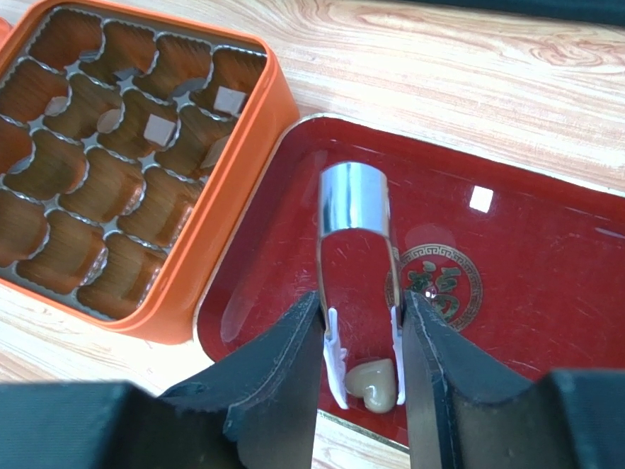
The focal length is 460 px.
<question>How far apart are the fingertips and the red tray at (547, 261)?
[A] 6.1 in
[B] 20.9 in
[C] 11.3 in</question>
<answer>[A]</answer>
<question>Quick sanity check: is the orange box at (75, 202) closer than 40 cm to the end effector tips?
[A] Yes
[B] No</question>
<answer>[A]</answer>
